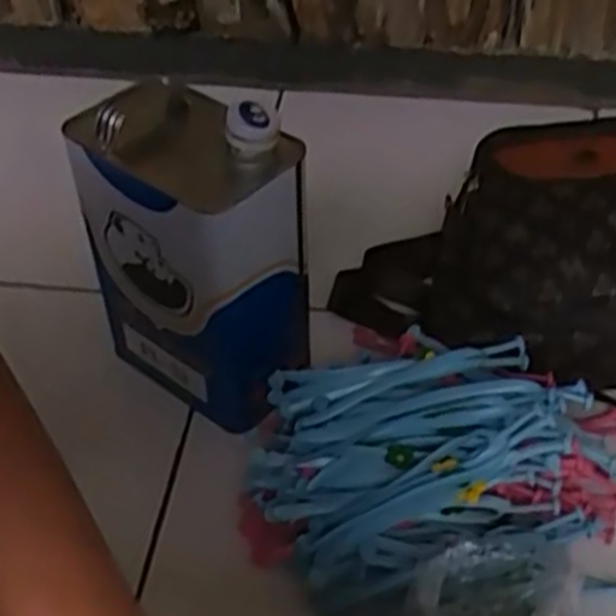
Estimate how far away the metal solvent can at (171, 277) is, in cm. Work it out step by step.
Edges: (155, 79), (240, 433)
Real size: about 29.6 cm
Size in pixels = sqrt((240 - 155)^2 + (433 - 79)^2) = 364 px
Focal length: about 890 px
Depth = focal length * real size / size in pixels = 890 * 29.6 / 364 = 72.4 cm
